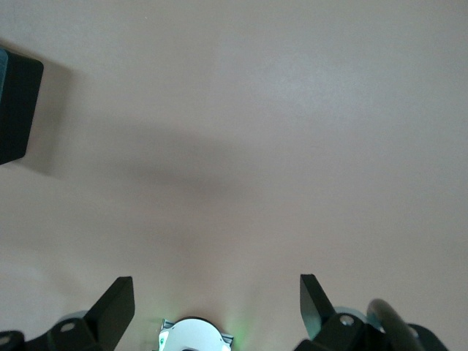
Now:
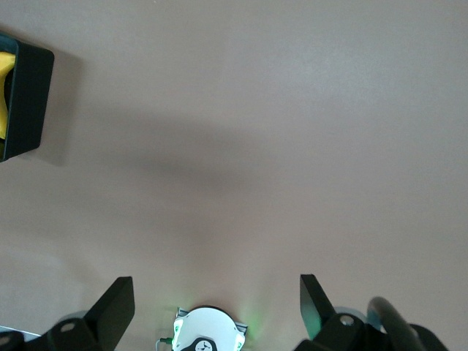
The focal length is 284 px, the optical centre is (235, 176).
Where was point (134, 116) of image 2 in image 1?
[122, 127]
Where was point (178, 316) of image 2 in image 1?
[163, 328]
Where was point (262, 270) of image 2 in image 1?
[249, 280]
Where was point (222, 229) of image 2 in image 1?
[209, 240]
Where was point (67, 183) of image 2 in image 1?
[52, 192]
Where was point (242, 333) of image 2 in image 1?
[228, 344]
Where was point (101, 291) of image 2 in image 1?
[84, 303]
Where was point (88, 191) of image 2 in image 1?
[73, 201]
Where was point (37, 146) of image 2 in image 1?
[23, 155]
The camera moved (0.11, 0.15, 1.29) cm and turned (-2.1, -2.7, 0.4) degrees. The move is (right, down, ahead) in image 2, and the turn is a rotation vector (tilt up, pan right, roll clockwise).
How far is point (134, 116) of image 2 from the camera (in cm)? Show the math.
Match in image 1: (122, 127)
Lens distortion: small
With the camera's turn undone = (122, 127) rotated by (2.1, 2.7, -0.4) degrees = (136, 118)
Parallax in x = 136 - 134 = 2 px, too small to triangulate
Depth ~ 60.4 cm
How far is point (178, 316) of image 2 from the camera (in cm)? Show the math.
Match in image 1: (163, 328)
Lens distortion: small
With the camera's turn undone = (163, 328) rotated by (2.1, 2.7, -0.4) degrees = (179, 314)
Parallax in y = 314 - 316 = -2 px, too small to triangulate
Depth ~ 73.3 cm
